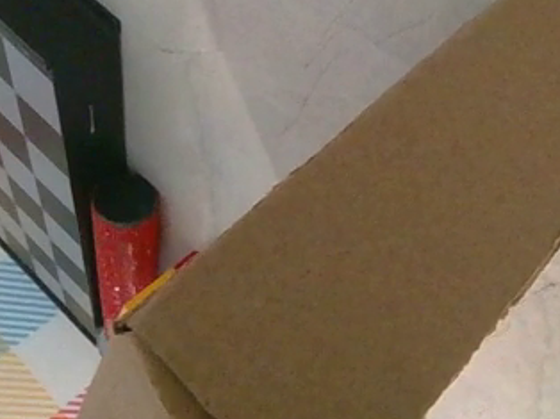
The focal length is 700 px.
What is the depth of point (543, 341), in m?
0.263
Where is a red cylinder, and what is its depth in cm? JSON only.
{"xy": [127, 204], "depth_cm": 42.0}
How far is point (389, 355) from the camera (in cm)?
10.4
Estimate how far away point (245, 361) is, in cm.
9.7
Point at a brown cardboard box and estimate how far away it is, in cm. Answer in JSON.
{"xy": [312, 334], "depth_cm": 10.2}
